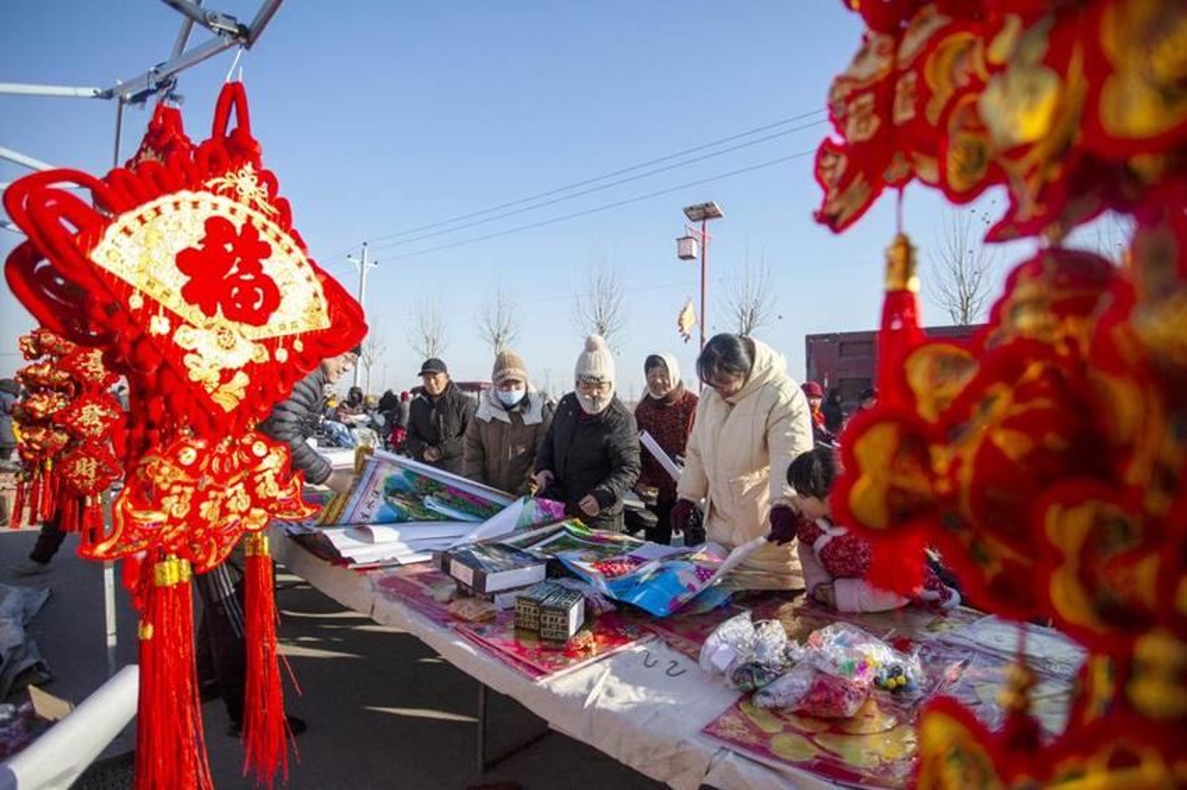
Q1. Give me the direct distance from the elderly man with cap at x=231, y=577 to the black shoe at x=291, y=720. Answer in meters.
A1. 0.59

Q2. Compare the depth of the elderly man with cap at x=231, y=577 and the plastic bag at x=814, y=692. Which is farther?
A2. elderly man with cap

Q3. Is it the surface at x=247, y=341 or the woman wearing face mask at x=747, y=455 that's farther from the camera?
A3. woman wearing face mask at x=747, y=455

